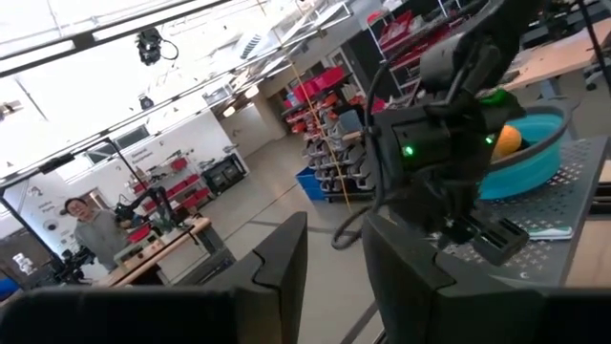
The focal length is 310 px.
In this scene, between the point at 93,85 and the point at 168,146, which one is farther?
the point at 168,146

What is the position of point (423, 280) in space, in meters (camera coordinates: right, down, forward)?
(0.023, 0.021, 0.062)

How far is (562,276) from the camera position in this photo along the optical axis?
31.0cm

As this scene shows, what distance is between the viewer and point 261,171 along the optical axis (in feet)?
17.654

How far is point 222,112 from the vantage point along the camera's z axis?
5.201 meters

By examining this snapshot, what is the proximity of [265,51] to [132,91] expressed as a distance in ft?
6.911

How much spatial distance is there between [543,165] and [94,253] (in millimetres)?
3333

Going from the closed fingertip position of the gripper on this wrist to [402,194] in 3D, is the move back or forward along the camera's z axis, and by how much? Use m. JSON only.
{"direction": "forward", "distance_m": 0.192}

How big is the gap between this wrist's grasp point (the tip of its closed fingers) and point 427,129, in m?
0.218

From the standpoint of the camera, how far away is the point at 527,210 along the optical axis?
0.413 meters

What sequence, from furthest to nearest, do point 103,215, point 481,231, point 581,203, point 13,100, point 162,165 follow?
point 162,165
point 13,100
point 103,215
point 581,203
point 481,231

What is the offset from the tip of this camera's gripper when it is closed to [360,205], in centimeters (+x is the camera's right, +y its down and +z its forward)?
(53.6, 30.7, 312.4)

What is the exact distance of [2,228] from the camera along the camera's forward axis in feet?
8.746

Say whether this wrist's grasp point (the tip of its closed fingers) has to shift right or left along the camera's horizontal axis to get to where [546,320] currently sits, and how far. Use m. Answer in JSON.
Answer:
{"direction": "right", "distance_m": 0.017}

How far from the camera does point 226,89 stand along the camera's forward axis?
515.8cm

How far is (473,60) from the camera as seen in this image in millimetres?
275

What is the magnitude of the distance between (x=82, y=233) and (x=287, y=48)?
383.3 cm

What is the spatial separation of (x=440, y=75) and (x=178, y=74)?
17.032 feet

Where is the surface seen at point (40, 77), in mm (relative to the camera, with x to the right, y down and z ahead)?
(-2983, -1079, 3407)

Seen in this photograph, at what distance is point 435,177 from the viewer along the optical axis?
12.17 inches

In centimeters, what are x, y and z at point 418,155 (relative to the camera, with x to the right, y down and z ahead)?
(10.3, -1.8, 28.8)

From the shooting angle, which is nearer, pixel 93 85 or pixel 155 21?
pixel 155 21

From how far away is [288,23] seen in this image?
16.167 feet

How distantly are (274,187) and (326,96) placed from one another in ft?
8.269

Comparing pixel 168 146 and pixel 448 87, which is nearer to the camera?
pixel 448 87

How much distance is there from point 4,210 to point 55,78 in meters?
1.703

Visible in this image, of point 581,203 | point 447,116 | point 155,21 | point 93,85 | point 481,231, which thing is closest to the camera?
point 447,116
